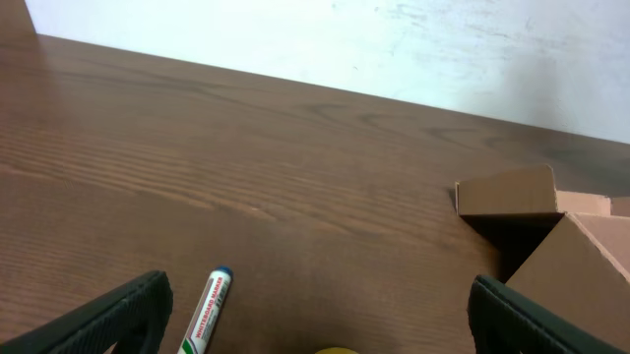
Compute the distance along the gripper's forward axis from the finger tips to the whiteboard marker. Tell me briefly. 10.3 cm or so.
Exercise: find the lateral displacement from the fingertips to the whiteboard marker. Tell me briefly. Roughly 7.6 cm to the left for the whiteboard marker.
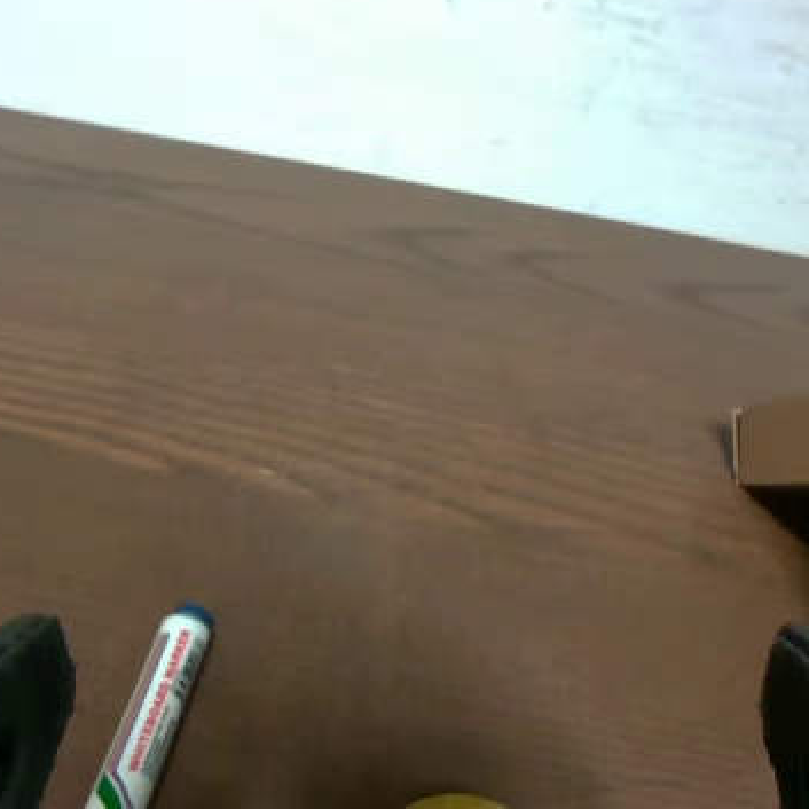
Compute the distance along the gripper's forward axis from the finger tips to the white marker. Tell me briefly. 7.2 cm or so.
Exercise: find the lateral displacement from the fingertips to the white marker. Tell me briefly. Roughly 7.6 cm to the left for the white marker.
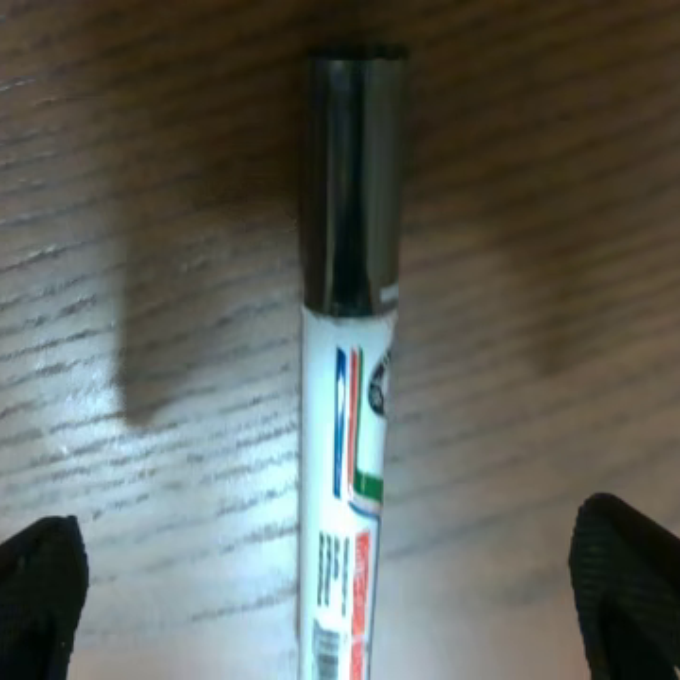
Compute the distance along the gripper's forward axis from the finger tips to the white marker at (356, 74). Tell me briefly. 1.6 cm or so.
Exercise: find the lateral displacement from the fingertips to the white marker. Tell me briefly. Roughly 0.7 cm to the right for the white marker.
